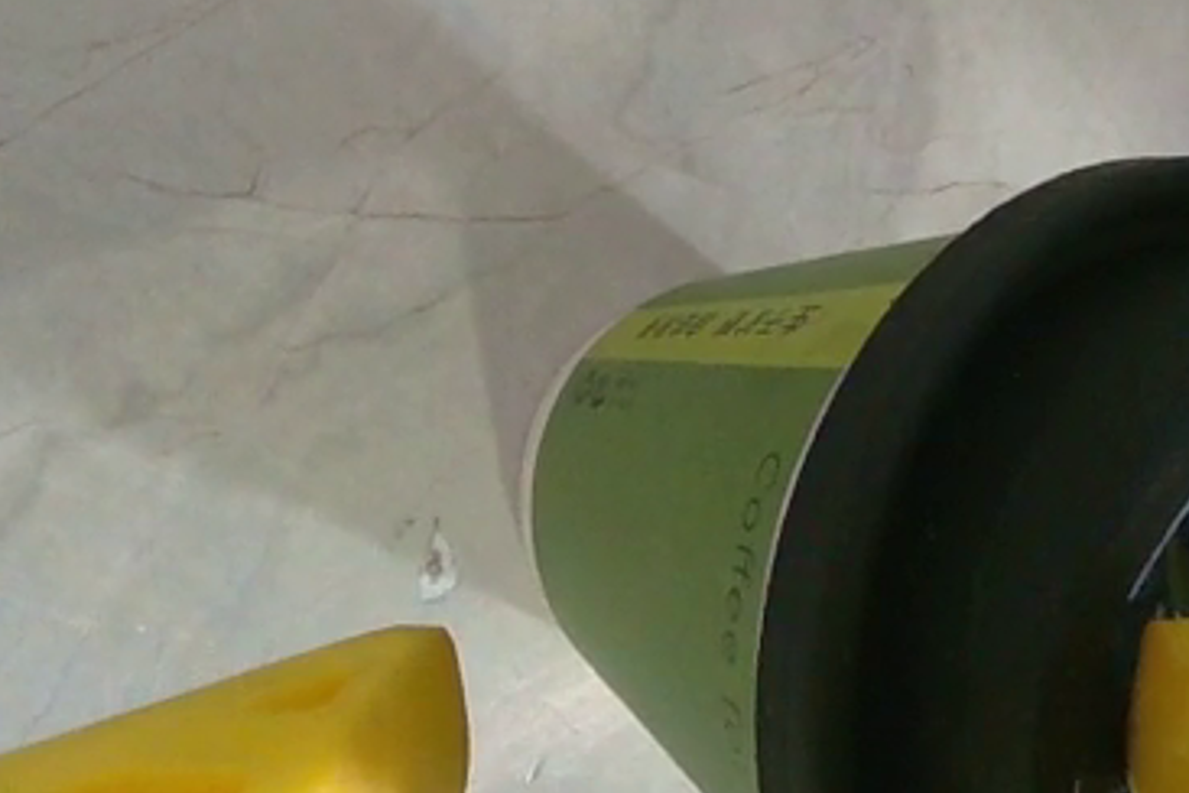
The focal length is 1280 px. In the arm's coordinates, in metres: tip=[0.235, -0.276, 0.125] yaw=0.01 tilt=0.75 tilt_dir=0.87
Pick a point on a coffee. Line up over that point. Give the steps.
Coffee: pixel (690, 518)
Where the gripper would land: (792, 694)
Offset right in the image ~ 0.011 m, after correcting for the viewing angle (in raw pixels, the point is left of the landing spot)
Offset up in the image ~ 0.007 m
Image right, in the arm's axes = (cos(yaw), sin(yaw)) = (cos(0.01), sin(0.01)) = (1.000, 0.010)
Image up, in the arm's axes = (-sin(yaw), cos(yaw)) = (-0.010, 1.000)
Move = offset right * image right + offset up * image up = 0.011 * (1.000, 0.010) + 0.007 * (-0.010, 1.000) = (0.011, 0.007) m
Target = tip + move = (0.235, -0.276) + (0.011, 0.007) = (0.246, -0.269) m
Distance to move = sqrt(0.011**2 + 0.007**2) = 0.013 m
Lined up before the move (within 0.02 m)? 0.013 < 0.02, so yes
